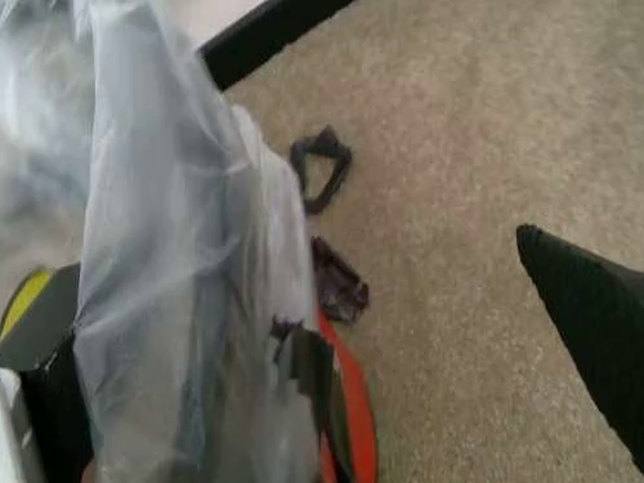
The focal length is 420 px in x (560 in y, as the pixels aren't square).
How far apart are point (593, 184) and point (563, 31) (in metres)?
0.111

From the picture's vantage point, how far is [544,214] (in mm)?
325

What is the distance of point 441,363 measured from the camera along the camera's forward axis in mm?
317

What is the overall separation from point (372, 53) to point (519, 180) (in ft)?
0.557

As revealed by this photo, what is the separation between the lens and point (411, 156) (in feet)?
1.234

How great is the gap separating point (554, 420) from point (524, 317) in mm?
53

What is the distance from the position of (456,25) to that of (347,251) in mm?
192

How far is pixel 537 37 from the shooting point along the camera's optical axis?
36.7cm

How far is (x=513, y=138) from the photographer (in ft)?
1.144

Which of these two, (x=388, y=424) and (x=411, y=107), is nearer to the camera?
(x=388, y=424)

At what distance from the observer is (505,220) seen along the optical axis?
332 millimetres

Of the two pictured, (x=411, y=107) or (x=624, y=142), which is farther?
(x=411, y=107)

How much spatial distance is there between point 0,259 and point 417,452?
0.896ft

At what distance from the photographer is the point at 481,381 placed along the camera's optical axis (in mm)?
305

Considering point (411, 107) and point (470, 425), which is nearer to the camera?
point (470, 425)

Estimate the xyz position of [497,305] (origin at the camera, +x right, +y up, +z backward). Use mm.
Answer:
(129, -35, -316)

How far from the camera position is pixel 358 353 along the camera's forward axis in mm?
340

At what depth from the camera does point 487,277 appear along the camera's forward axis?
1.066ft

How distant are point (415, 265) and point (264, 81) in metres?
0.230

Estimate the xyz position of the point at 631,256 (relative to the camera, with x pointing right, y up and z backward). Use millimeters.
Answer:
(212, -8, -298)

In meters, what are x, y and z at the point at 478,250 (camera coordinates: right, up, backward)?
(0.121, -0.005, -0.333)
